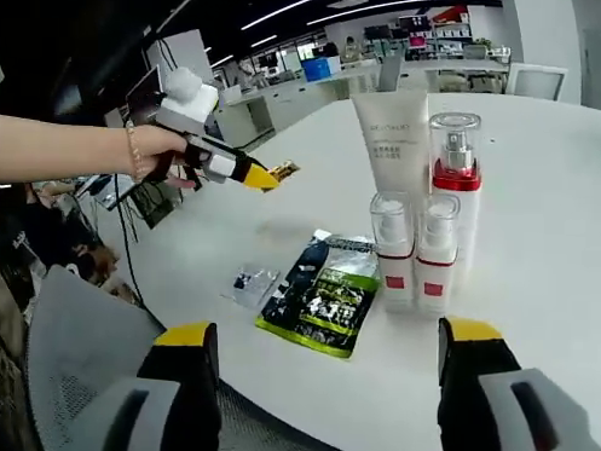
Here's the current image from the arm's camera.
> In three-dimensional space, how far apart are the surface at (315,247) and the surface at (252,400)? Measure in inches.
8.1
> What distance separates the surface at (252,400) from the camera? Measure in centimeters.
19.2
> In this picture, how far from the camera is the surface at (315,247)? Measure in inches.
13.2
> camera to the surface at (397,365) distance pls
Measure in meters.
0.181
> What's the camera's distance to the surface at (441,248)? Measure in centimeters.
14.9
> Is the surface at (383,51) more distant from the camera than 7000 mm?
No
